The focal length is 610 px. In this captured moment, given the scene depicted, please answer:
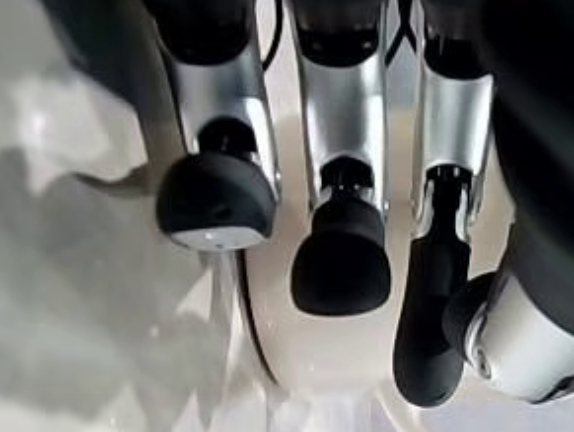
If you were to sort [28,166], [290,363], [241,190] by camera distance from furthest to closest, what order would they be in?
[290,363] → [241,190] → [28,166]

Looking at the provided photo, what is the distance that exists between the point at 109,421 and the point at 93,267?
0.90 inches

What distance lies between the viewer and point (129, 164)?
0.361 feet

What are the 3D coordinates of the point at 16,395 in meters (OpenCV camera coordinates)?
(-0.031, 0.021, 0.078)

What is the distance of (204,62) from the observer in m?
0.115

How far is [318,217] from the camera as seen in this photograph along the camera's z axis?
0.151 m

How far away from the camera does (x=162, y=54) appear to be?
0.117m

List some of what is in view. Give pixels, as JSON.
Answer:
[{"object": "cream cup", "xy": [387, 334]}]

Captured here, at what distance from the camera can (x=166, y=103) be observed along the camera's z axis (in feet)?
0.430

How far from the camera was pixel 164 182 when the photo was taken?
122mm

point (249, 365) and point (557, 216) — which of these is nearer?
point (557, 216)

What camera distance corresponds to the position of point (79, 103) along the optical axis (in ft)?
0.318

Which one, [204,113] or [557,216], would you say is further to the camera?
[204,113]

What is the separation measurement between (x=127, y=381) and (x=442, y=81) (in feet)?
0.272

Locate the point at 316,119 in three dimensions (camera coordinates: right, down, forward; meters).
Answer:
(0.007, -0.022, 0.149)

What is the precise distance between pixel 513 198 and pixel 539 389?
50 millimetres

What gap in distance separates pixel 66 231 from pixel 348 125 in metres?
0.076

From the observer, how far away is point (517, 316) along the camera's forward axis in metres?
0.089
